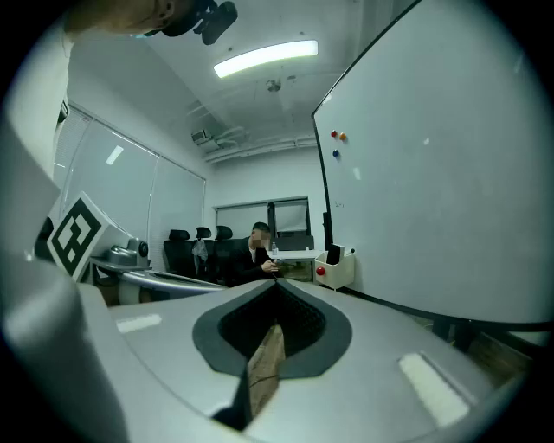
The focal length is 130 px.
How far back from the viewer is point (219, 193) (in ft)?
9.357

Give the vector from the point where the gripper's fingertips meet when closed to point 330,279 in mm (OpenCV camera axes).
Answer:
(184, 150, 290)

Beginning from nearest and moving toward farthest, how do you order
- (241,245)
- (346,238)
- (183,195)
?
(346,238), (241,245), (183,195)

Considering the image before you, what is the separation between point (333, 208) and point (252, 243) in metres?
1.035

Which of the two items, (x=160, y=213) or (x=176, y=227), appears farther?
(x=176, y=227)

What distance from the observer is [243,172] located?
2.758 m

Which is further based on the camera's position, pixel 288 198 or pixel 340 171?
pixel 288 198

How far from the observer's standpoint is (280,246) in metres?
2.357

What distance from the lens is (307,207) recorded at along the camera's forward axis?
254.9 centimetres

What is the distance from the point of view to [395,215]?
0.931 ft

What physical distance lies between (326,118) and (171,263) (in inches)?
94.16

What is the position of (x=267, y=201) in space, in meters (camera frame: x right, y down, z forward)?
(-0.209, -0.349, 2.634)

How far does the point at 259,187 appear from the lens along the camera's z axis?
8.716 feet

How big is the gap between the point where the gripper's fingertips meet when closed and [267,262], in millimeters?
1176

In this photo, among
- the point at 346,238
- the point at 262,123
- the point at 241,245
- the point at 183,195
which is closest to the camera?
the point at 346,238

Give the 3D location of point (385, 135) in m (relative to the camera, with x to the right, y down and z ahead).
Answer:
(0.318, -0.244, 0.280)

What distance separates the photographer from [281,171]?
8.450ft

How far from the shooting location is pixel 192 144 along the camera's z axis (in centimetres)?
225.9

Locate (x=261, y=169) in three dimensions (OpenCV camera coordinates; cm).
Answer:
(-32.8, -104.6, 266.9)

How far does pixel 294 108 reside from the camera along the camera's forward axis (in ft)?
6.672

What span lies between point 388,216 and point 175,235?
2.430m

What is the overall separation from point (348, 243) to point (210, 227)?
292.0 cm

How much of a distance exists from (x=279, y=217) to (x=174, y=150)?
2412 mm

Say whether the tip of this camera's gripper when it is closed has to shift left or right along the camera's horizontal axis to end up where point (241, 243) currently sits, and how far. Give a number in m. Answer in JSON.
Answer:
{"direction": "left", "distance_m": 0.379}

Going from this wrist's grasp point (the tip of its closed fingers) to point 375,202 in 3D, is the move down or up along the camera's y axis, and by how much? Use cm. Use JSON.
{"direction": "up", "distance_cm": 10.0}

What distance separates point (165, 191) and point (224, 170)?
57.66 inches
